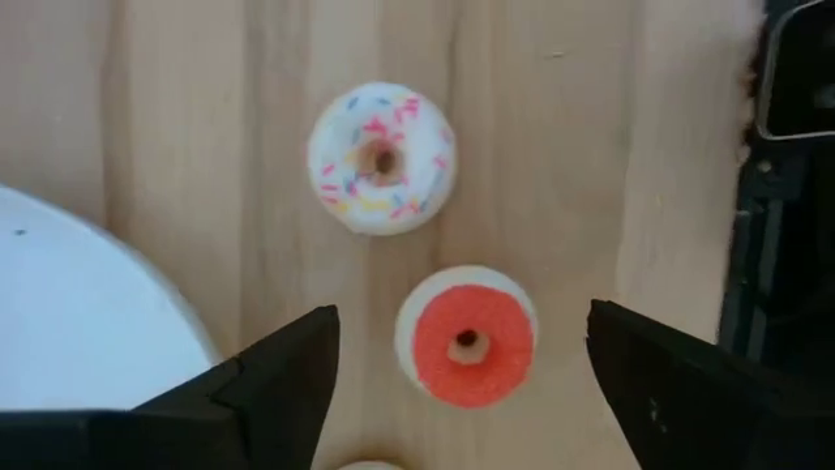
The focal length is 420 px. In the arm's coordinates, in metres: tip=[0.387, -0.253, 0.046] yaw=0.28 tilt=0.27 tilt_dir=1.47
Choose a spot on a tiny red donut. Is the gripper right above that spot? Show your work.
Tiny red donut: at (474, 307)
Where the gripper would land: (440, 285)
Gap right in the picture ≈ 0.010 m
Gap up in the picture ≈ -0.007 m
Picture right, in the arm's axes = (cos(yaw), sin(yaw)) = (cos(0.28), sin(0.28)) = (0.961, 0.276)
Picture up, in the arm's axes = (-sin(yaw), cos(yaw)) = (-0.276, 0.961)
Move = gap right × picture right + gap up × picture up = 0.010 × (0.961, 0.276) + (-0.007) × (-0.276, 0.961) = (0.012, -0.004) m
New position = tip + move = (0.387, -0.253) + (0.012, -0.004) = (0.399, -0.257) m
Length of the move = √(0.012² + (-0.004)²) = 0.013 m
Lined up (within 0.02 m)? 0.013 < 0.02, so yes
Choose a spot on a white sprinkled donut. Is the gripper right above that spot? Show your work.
White sprinkled donut: at (381, 145)
Where the gripper would land: (440, 285)
Gap right in the picture ≈ -0.020 m
Gap up in the picture ≈ 0.047 m
Picture right, in the arm's axes = (cos(yaw), sin(yaw)) = (cos(0.28), sin(0.28)) = (0.961, 0.276)
Picture up, in the arm's axes = (-sin(yaw), cos(yaw)) = (-0.276, 0.961)
Move = gap right × picture right + gap up × picture up = -0.020 × (0.961, 0.276) + 0.047 × (-0.276, 0.961) = (-0.032, 0.040) m
New position = tip + move = (0.387, -0.253) + (-0.032, 0.040) = (0.355, -0.213) m
Length of the move = √((-0.032)² + 0.040²) = 0.051 m
Lined up (within 0.02 m)? 0.051 ≥ 0.02, so no
